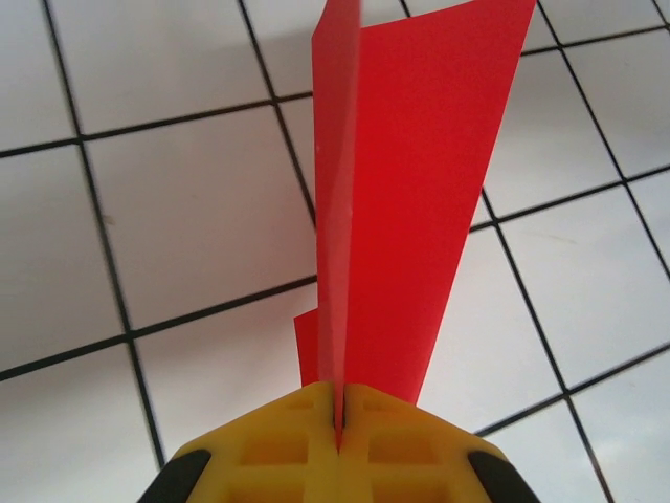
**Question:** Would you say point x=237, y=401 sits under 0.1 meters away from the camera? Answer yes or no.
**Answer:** No

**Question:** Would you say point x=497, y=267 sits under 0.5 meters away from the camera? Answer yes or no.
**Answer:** Yes

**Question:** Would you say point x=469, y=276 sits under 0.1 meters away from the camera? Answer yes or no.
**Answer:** No

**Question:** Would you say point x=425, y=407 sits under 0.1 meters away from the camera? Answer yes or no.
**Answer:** No

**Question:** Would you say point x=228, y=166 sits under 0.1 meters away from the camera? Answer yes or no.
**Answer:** No

